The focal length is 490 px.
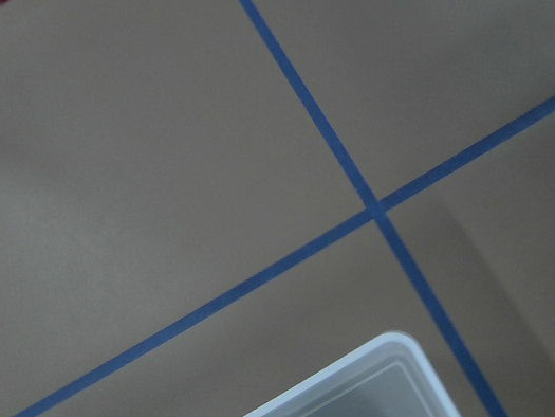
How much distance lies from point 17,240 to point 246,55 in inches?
10.33

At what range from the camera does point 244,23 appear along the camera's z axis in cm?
43.9

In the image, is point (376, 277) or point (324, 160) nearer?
point (376, 277)

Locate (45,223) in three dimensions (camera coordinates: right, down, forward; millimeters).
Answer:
(-206, 14, 441)

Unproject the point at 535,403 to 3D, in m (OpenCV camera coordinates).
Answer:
(0.164, 0.124, 0.307)

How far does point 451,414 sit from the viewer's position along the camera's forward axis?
23.4 cm

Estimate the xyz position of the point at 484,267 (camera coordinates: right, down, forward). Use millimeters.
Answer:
(143, 40, 336)

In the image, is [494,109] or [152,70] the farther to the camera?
[152,70]

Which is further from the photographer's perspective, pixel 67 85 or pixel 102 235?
pixel 67 85

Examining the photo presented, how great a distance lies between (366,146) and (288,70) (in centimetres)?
9.7

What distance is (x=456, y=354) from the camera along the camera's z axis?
327 millimetres

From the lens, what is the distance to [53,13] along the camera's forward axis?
50.3cm

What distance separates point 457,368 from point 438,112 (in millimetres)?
186

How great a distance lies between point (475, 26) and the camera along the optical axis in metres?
0.381

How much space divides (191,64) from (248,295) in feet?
0.702

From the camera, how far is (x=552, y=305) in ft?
1.045

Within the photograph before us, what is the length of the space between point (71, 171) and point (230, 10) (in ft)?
0.672

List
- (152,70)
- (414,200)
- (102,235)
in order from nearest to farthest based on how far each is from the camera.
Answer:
(414,200)
(102,235)
(152,70)

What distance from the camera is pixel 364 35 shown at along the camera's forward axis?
1.328ft

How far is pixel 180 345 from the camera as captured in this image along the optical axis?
14.92 inches

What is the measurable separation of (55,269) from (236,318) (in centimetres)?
17.1

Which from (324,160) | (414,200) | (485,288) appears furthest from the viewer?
(324,160)

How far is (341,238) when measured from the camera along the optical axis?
0.367 metres
